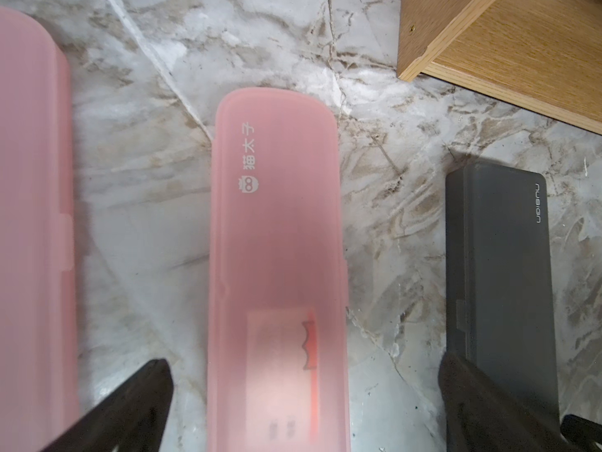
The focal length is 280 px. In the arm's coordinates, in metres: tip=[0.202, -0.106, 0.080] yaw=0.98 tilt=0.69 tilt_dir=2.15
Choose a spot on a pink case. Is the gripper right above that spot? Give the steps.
Pink case: pixel (278, 394)
Where the gripper would land: (274, 331)
Offset right in the picture ≈ 0.002 m
Offset up in the picture ≈ -0.029 m
Picture right, in the arm's axes = (cos(yaw), sin(yaw)) = (cos(0.98), sin(0.98)) = (0.557, 0.830)
Picture up, in the arm's axes = (-sin(yaw), cos(yaw)) = (-0.830, 0.557)
Move = offset right × picture right + offset up × picture up = 0.002 × (0.557, 0.830) + (-0.029) × (-0.830, 0.557) = (0.025, -0.014) m
Goal = tip + move = (0.202, -0.106) + (0.025, -0.014) = (0.227, -0.120) m
Length of the move = √(0.025² + (-0.014)²) = 0.029 m
Lined up (within 0.02 m)? 0.029 ≥ 0.02, so no
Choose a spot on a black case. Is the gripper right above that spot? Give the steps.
Black case: pixel (499, 300)
Where the gripper would land: (274, 331)
Offset right in the picture ≈ 0.145 m
Offset up in the picture ≈ 0.010 m
Picture right, in the arm's axes = (cos(yaw), sin(yaw)) = (cos(0.98), sin(0.98)) = (0.557, 0.830)
Picture up, in the arm's axes = (-sin(yaw), cos(yaw)) = (-0.830, 0.557)
Move = offset right × picture right + offset up × picture up = 0.145 × (0.557, 0.830) + 0.010 × (-0.830, 0.557) = (0.072, 0.126) m
Goal = tip + move = (0.202, -0.106) + (0.072, 0.126) = (0.274, 0.020) m
Length of the move = √(0.072² + 0.126²) = 0.145 m
Lined up (within 0.02 m)? 0.145 ≥ 0.02, so no
